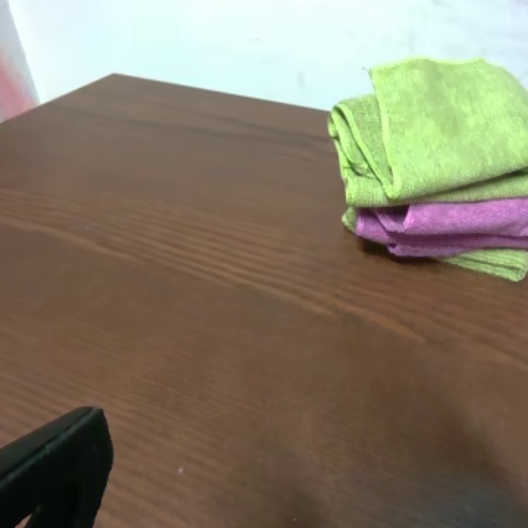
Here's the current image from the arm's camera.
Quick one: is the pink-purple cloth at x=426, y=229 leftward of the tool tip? No
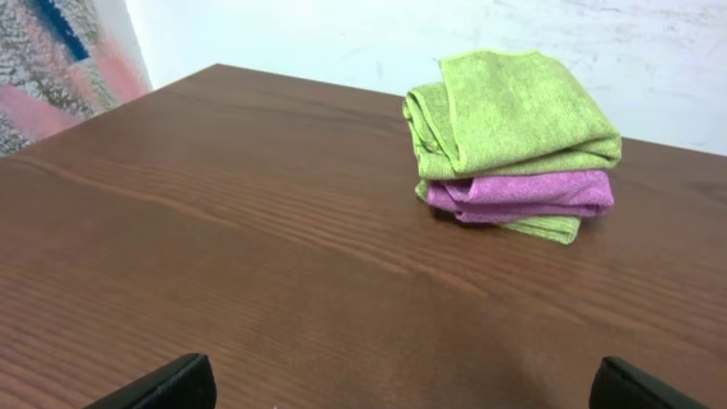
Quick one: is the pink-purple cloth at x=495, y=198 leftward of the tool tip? No
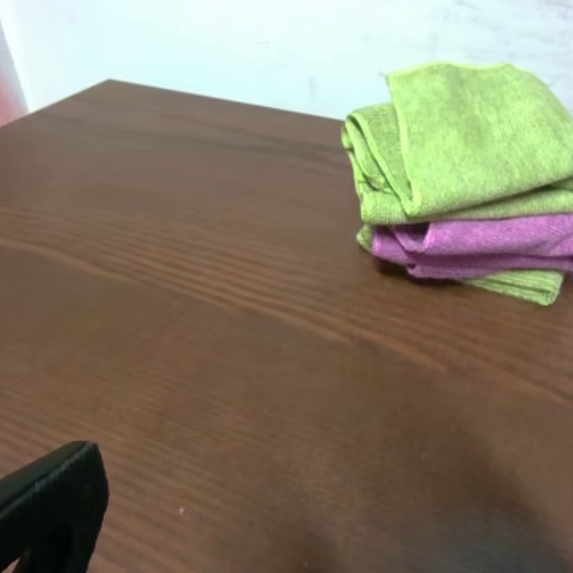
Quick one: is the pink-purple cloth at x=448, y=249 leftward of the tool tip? No
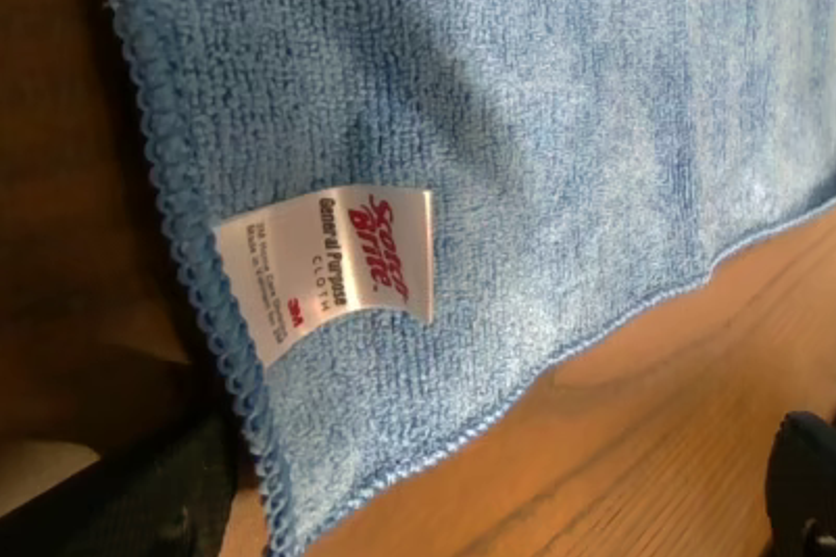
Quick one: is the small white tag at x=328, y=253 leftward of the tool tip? Yes
